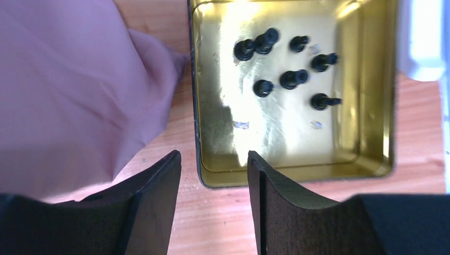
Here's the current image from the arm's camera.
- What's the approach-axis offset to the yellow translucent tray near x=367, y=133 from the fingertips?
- approx. 6.0 cm
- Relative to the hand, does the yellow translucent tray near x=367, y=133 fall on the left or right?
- right
